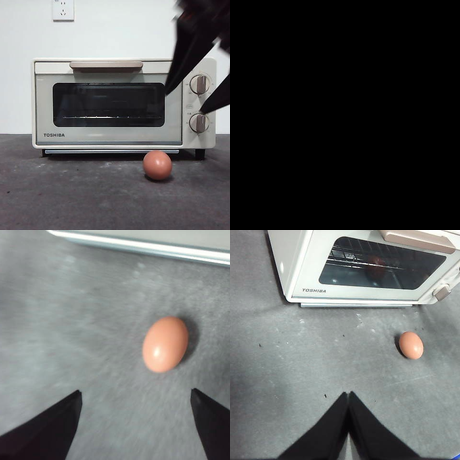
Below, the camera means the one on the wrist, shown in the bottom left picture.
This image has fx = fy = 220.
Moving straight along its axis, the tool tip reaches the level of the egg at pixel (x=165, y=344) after 0.090 metres.
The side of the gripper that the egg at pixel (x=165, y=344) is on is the right.
